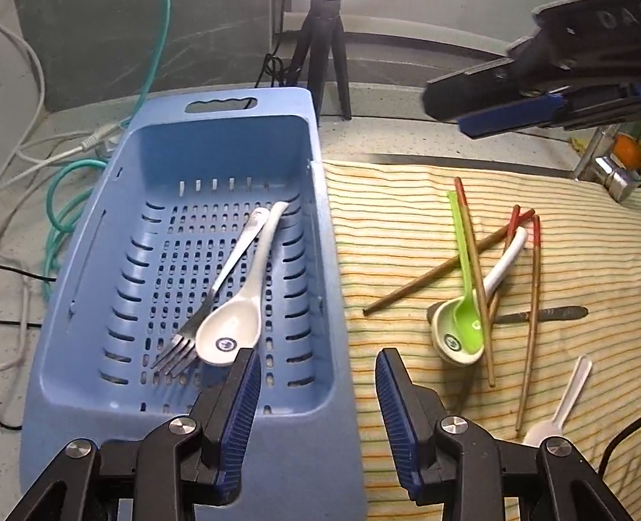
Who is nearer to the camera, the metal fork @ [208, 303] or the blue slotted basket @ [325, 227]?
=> blue slotted basket
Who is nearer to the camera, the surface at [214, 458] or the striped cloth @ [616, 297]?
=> surface at [214, 458]
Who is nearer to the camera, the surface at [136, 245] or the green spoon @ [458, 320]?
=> green spoon @ [458, 320]
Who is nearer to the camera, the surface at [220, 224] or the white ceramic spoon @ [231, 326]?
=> white ceramic spoon @ [231, 326]
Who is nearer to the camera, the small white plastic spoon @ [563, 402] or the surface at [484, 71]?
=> surface at [484, 71]
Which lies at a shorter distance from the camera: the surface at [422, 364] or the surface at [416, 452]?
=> surface at [416, 452]
